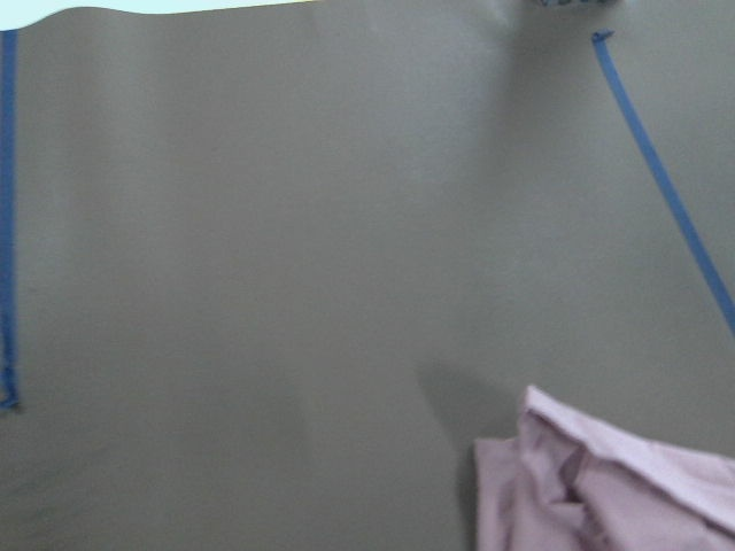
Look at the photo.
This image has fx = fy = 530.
point x=103, y=198 camera distance: 31.1 cm.
point x=114, y=257 depth: 29.8 cm.
point x=551, y=181 range from camera: 33.6 cm.
distance from point x=114, y=257 to point x=469, y=217: 20.6 cm.
point x=142, y=160 camera distance: 32.3 cm.
point x=17, y=468 camera depth: 25.4 cm.
deeper of point x=469, y=217 and point x=652, y=56: Point x=652, y=56.
distance from point x=17, y=468 to point x=103, y=198: 15.0 cm.
